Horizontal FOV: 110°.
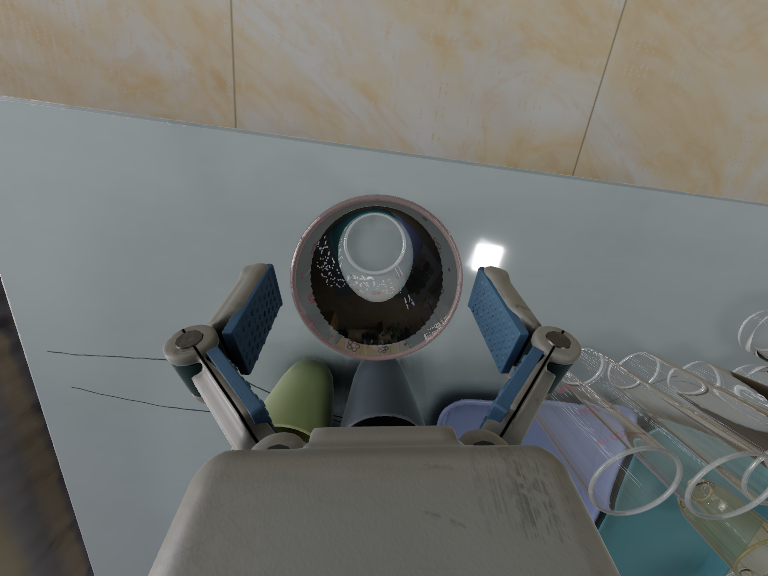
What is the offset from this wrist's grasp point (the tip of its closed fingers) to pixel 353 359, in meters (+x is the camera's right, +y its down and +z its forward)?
(-0.029, 0.077, 0.151)

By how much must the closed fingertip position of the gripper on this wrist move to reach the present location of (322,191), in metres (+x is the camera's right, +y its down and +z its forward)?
(-0.050, -0.082, 0.099)

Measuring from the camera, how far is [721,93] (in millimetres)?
627

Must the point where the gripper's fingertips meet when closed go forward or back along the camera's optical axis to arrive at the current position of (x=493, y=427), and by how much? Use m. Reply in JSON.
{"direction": "back", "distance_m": 0.060}

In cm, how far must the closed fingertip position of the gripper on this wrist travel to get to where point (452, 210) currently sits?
14.3

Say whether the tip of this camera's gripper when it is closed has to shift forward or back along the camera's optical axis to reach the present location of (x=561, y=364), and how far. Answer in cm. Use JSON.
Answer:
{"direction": "back", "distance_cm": 4.6}

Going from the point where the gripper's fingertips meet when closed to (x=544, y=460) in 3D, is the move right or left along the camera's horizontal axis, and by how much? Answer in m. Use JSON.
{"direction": "right", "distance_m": 0.034}

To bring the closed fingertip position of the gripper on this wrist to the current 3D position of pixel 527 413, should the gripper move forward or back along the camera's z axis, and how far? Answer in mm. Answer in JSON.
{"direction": "back", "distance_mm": 56}

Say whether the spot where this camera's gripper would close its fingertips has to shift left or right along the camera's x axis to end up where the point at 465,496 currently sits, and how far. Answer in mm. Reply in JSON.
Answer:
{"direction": "right", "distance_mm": 17}

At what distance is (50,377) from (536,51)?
0.952 m

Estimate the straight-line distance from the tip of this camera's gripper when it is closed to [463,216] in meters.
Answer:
0.147

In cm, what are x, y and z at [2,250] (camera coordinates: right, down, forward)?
(-33.5, -3.3, 23.9)

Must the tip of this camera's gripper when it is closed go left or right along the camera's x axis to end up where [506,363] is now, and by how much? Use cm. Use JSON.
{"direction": "right", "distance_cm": 5.1}

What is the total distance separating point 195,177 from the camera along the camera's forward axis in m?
0.228

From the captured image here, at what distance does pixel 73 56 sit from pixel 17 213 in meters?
0.618

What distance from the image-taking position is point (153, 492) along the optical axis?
0.332 m

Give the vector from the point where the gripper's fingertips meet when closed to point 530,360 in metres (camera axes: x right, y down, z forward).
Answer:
(0.050, 0.025, -0.049)

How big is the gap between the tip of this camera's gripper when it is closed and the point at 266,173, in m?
0.163

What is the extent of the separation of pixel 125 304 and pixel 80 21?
71.0cm

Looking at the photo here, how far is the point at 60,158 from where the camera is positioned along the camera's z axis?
219 millimetres
